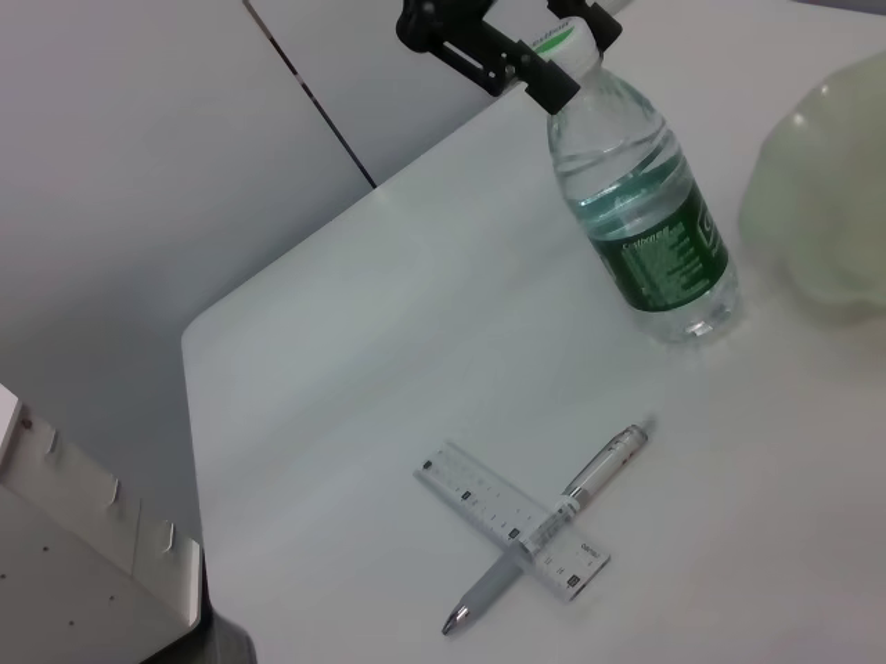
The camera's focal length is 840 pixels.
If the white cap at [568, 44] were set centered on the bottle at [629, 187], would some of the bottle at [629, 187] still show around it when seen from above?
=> yes
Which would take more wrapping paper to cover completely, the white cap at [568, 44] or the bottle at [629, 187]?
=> the bottle
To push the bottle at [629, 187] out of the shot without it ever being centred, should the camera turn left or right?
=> left
